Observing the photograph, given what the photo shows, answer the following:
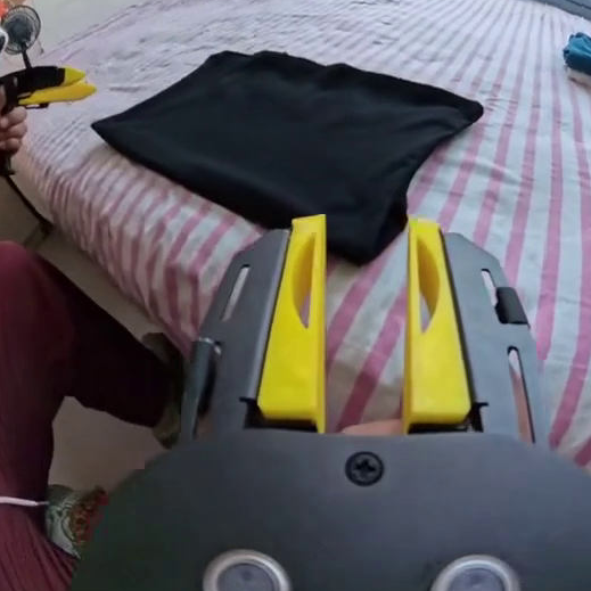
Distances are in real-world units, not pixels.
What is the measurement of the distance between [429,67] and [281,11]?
88.6 centimetres

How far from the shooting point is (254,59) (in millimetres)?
641

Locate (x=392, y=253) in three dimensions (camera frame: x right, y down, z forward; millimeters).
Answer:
(106, -45, 337)

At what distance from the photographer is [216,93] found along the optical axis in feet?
2.009

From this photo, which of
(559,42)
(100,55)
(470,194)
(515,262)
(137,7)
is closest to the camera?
(515,262)

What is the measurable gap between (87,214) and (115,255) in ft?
0.439

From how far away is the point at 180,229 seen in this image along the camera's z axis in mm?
411

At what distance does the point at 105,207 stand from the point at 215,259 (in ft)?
0.921

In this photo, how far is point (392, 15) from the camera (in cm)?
82.1

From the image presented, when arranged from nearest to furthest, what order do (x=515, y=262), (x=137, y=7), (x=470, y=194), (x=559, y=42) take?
(x=515, y=262)
(x=470, y=194)
(x=559, y=42)
(x=137, y=7)

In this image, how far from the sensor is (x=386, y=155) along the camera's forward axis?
415 mm

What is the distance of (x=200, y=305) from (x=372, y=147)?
329mm

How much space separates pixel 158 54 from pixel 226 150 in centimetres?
87.7

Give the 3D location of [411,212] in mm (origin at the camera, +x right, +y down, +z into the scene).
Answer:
(143, -101, 366)

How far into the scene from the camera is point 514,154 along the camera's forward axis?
0.384m

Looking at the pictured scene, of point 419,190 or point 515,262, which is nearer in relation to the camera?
point 515,262

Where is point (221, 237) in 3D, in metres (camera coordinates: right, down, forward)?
(-0.091, -0.067, 0.384)

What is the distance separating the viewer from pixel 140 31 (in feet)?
3.930

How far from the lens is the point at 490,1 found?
0.862 meters

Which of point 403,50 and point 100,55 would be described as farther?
point 100,55

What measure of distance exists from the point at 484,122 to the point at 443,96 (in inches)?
3.57

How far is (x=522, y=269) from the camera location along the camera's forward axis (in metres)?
0.300

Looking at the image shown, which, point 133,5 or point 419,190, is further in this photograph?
point 133,5
